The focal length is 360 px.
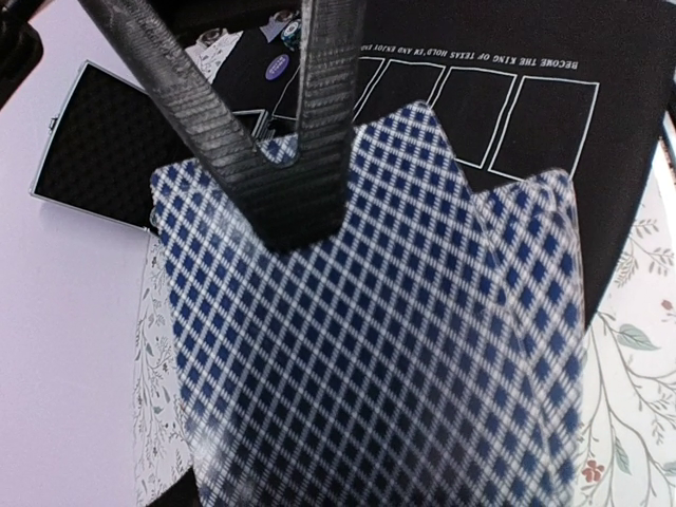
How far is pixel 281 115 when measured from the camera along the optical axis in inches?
17.45

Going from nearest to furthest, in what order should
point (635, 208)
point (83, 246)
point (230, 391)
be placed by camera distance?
point (230, 391)
point (635, 208)
point (83, 246)

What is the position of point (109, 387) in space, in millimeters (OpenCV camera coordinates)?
(-376, 230, 488)

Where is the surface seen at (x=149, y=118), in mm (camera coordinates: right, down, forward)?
(-292, -204, 490)

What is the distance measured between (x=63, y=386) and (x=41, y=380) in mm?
39

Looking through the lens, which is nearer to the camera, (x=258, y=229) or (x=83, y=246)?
(x=258, y=229)

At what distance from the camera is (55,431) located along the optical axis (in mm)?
391

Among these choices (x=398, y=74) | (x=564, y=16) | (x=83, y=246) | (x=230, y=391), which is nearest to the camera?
(x=230, y=391)

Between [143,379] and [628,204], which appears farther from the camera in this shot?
[143,379]

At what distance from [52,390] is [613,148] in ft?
2.376

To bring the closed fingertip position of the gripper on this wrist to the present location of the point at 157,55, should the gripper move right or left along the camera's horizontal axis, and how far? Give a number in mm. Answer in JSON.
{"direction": "left", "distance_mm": 31}

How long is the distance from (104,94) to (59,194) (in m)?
0.156

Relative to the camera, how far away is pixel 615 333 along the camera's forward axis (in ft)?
0.604

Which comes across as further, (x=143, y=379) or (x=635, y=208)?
(x=143, y=379)

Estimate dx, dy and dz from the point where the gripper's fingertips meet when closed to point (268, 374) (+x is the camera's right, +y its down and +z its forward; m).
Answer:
(-0.012, -0.031, -0.036)

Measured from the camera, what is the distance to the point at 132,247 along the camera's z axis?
56.8cm

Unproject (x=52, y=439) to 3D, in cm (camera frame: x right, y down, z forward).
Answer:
(-43.8, 29.6, 38.3)

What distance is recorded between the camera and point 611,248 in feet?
0.612

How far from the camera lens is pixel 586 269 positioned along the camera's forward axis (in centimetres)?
19.8

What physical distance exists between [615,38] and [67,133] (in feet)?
2.059

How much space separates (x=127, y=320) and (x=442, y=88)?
58.3cm

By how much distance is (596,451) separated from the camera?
16.9 centimetres

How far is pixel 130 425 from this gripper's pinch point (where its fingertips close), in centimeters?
59.5

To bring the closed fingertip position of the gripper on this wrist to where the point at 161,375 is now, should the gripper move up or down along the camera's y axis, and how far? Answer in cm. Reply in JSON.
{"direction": "down", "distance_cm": 13.8}

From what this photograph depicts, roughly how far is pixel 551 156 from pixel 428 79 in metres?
0.150

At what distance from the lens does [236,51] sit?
0.587 metres

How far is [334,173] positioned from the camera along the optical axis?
66mm
